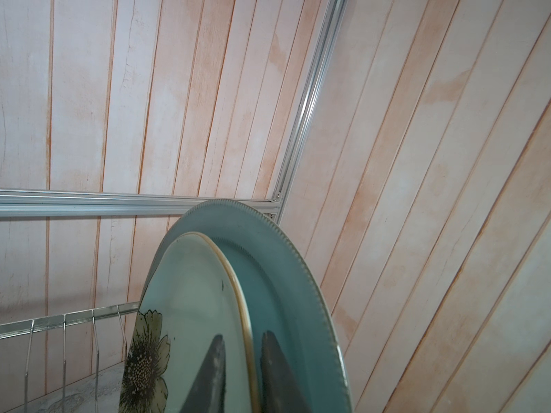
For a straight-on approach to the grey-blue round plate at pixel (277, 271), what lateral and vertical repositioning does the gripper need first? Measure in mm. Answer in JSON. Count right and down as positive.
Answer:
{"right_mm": 19, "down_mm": -10}
